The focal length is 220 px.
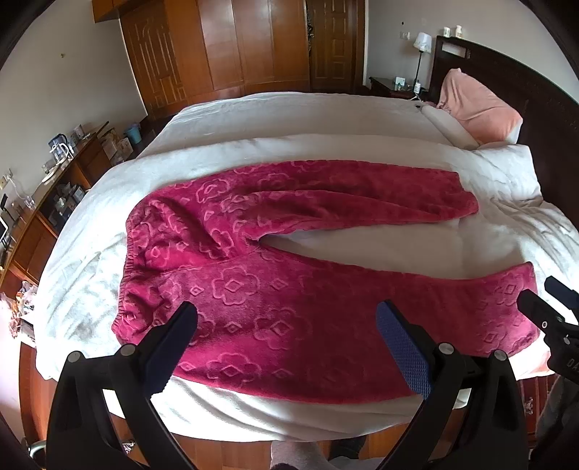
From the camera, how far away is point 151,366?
6.4 centimetres

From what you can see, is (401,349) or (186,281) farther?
(186,281)

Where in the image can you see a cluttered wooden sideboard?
[47, 188]

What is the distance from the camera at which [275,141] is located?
60.4 cm

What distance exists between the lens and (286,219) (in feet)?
1.287

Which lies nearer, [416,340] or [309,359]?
[416,340]

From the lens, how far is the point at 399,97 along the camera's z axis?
4.443 feet

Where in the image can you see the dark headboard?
(543, 97)

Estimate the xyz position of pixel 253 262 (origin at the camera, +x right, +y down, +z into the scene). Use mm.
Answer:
(-61, 43, 394)

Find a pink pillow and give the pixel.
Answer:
(477,108)

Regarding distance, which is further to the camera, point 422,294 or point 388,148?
point 388,148

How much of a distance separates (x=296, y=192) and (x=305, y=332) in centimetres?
26.7

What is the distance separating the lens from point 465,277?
34.9 centimetres

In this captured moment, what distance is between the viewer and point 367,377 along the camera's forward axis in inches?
11.04

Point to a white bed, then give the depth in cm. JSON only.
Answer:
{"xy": [289, 115], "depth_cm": 106.5}

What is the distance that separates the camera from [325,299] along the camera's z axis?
1.174 feet

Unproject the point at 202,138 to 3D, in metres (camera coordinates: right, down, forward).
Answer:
(-0.430, -0.507, 0.983)

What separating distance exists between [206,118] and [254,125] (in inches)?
15.42

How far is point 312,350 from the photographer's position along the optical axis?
314 mm

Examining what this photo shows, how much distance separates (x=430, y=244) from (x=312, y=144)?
409mm

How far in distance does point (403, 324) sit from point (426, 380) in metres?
0.032
